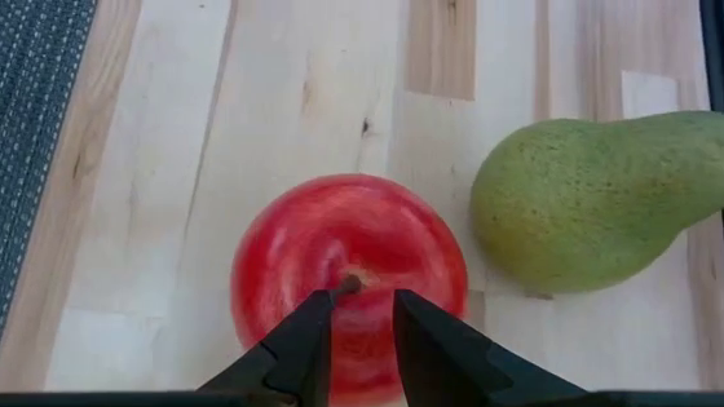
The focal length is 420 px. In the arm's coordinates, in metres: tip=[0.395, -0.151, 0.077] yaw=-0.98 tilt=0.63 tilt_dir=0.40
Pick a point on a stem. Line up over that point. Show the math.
Stem: at (349, 281)
Where the gripper would land: (351, 314)
Error right in the image ≈ 0.001 m
Error up in the image ≈ 0.010 m
Image right, in the arm's axes = (cos(yaw), sin(yaw)) = (cos(-0.98), sin(-0.98)) = (0.557, -0.830)
Image up, in the arm's axes = (-sin(yaw), cos(yaw)) = (0.830, 0.557)
Move = error right × image right + error up × image up = 0.001 × (0.557, -0.830) + 0.010 × (0.830, 0.557) = (0.009, 0.005) m
Target = tip + move = (0.395, -0.151) + (0.009, 0.005) = (0.404, -0.146) m
Length of the move = √(0.009² + 0.005²) = 0.010 m
Already lined up (within 0.02 m)? 0.010 < 0.02, so yes
